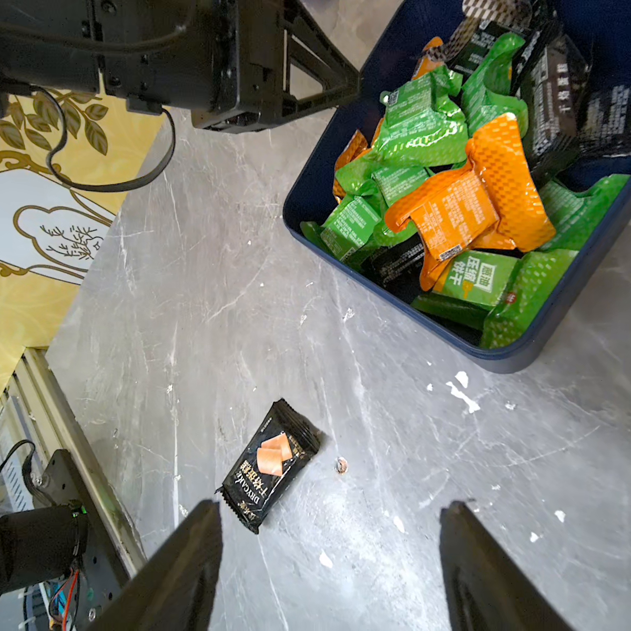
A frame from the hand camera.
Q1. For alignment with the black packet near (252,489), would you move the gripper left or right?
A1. left

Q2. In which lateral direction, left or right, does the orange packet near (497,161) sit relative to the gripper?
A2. right

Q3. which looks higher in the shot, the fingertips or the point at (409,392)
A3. the point at (409,392)

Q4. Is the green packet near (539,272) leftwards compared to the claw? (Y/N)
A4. N

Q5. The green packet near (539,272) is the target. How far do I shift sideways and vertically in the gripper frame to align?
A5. 4.7 inches right / 0.8 inches up

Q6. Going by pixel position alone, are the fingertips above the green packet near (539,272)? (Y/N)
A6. N

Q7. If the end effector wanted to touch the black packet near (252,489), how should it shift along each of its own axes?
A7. 2.2 inches left / 5.5 inches down / 4.8 inches forward

